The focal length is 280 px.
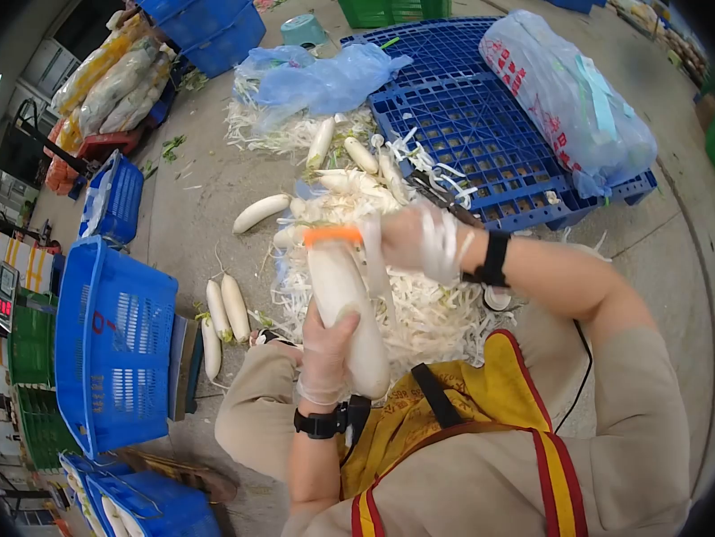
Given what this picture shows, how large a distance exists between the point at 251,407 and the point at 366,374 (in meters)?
0.209

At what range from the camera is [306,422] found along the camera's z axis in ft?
0.969

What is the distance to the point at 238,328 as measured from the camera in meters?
0.817

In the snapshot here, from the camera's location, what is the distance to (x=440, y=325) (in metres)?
0.624

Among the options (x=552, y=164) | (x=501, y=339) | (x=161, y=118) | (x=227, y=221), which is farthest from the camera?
(x=161, y=118)

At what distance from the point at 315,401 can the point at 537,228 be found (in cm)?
82.9

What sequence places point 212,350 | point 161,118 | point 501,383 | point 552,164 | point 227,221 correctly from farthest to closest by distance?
1. point 161,118
2. point 227,221
3. point 212,350
4. point 552,164
5. point 501,383

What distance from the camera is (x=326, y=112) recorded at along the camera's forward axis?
0.964 meters

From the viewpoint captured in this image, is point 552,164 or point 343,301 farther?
point 552,164

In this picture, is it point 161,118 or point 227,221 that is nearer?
point 227,221

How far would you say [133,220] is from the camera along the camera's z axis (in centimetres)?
118.7

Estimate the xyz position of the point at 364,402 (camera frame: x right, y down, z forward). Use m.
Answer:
(0.010, 0.176, 0.331)

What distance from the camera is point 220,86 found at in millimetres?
1403

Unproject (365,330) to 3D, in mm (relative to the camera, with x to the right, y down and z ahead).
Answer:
(9, 72, 313)

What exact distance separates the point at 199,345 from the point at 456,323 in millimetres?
858

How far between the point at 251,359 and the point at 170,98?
2.469 metres

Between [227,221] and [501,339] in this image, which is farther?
[227,221]

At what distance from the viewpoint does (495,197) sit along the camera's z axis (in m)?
0.652

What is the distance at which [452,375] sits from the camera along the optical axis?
46.8 centimetres

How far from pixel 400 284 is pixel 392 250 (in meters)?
0.419

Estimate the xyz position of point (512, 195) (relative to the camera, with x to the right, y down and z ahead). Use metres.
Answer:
(0.421, -0.200, 0.641)

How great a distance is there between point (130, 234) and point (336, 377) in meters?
1.595

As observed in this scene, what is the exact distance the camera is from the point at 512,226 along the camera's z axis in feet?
2.027
